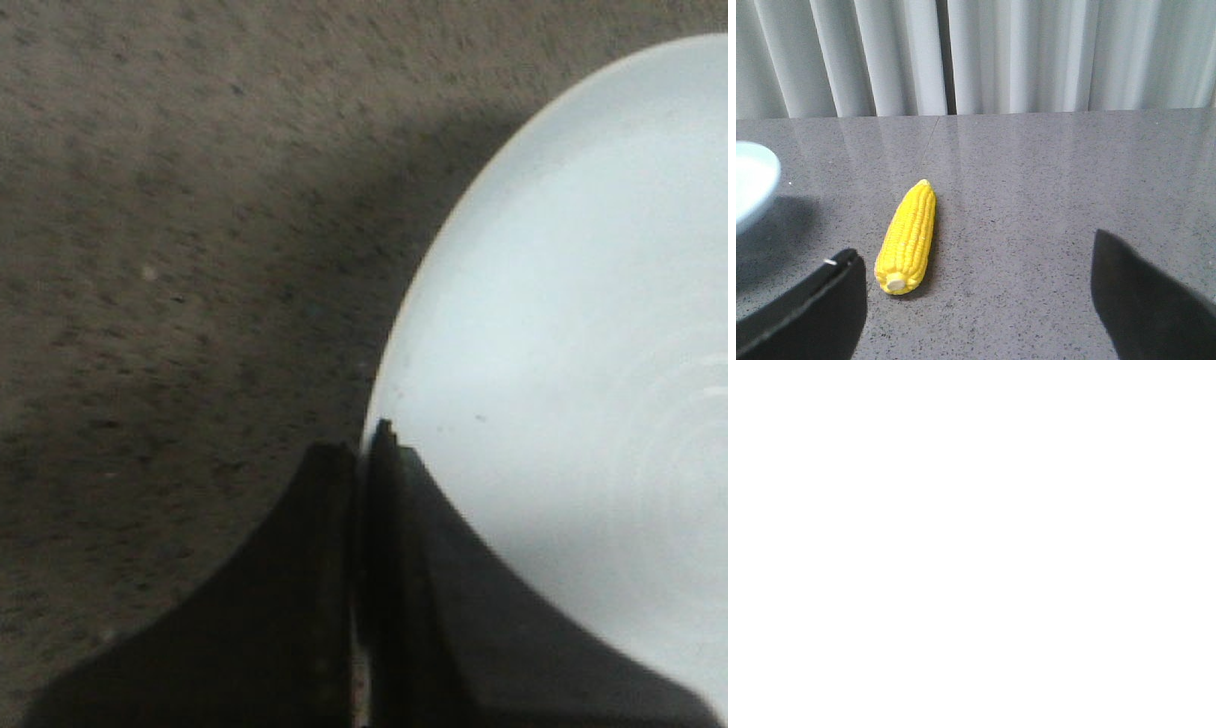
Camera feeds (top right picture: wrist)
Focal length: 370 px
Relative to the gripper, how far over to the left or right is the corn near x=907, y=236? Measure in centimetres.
7.2cm to the left

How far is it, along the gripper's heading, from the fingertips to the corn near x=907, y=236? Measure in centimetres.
~22.9cm

